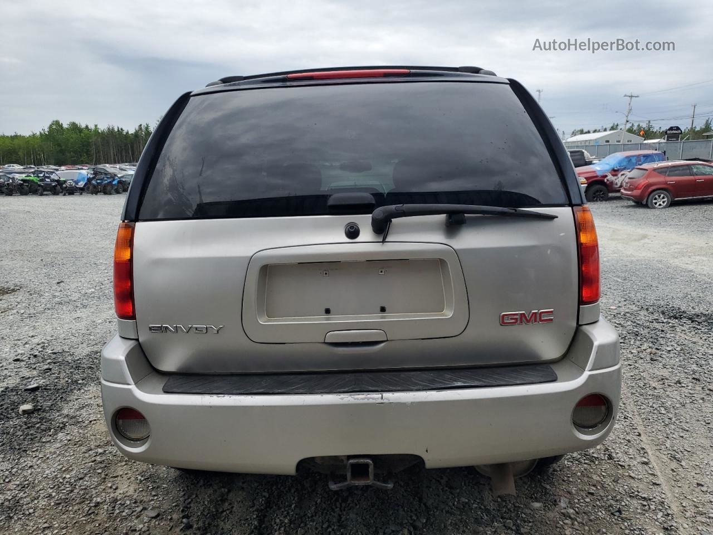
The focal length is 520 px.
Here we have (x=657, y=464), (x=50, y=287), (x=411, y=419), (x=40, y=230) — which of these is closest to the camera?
(x=411, y=419)

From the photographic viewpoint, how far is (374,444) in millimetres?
1821

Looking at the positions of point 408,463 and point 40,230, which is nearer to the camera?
point 408,463

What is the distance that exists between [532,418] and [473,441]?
0.22m

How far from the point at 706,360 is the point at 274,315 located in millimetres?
3842

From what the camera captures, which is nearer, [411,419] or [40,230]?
[411,419]

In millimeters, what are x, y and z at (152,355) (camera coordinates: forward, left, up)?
(2002, 785, -340)

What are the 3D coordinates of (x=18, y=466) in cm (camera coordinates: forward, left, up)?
(282, 184, -108)

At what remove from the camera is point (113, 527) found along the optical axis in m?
2.31

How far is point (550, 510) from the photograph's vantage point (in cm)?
238

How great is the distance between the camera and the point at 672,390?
11.9 ft

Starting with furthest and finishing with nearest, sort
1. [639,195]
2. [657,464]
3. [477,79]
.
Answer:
[639,195], [657,464], [477,79]

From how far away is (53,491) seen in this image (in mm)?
2586

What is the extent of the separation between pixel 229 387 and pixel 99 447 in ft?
5.32

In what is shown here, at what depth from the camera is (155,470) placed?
2768 millimetres

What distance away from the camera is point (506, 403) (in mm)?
1793

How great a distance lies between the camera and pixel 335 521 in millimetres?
2318

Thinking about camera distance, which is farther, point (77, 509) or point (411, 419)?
point (77, 509)

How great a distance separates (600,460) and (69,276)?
311 inches

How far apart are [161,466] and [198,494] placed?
407mm

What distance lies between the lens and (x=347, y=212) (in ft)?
6.23

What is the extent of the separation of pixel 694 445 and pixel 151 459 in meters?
2.85

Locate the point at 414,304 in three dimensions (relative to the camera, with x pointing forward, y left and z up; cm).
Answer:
(192, -22, -14)
